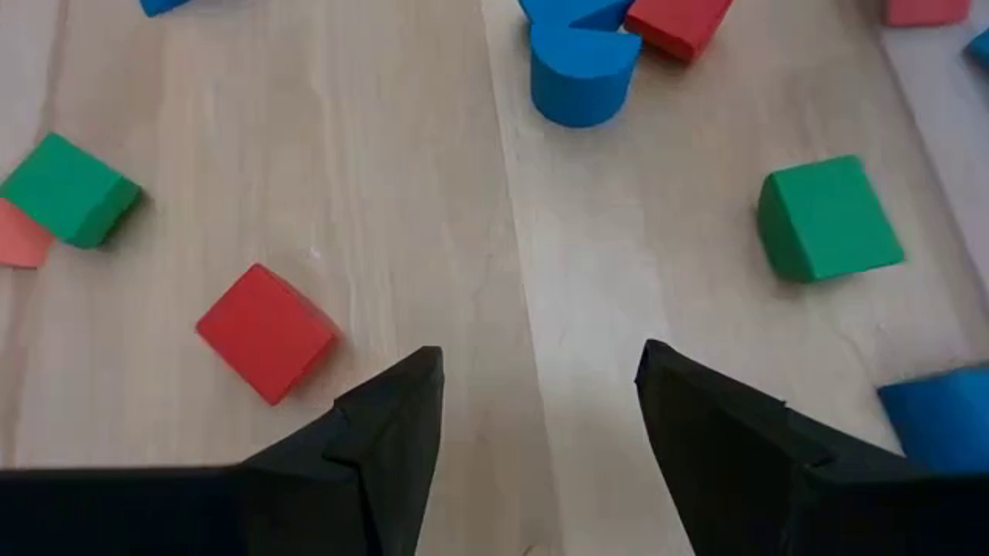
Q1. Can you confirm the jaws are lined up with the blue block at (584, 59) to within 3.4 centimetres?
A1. no

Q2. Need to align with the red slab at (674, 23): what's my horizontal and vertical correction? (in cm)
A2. 5.3 centimetres to the right and 7.9 centimetres up in the gripper's frame.

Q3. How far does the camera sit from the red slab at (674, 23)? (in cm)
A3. Maybe 18.1 centimetres.

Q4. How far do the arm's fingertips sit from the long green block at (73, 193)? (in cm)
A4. 18.4 centimetres from the fingertips.

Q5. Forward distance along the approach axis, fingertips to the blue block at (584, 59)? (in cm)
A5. Something like 8.9 centimetres.

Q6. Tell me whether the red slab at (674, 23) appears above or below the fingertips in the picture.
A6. The red slab at (674, 23) appears above the fingertips in the picture.

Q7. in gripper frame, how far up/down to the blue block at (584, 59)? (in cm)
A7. The up/down move of the end effector in its own frame that lines it up with the blue block at (584, 59) is 6.6 centimetres up.

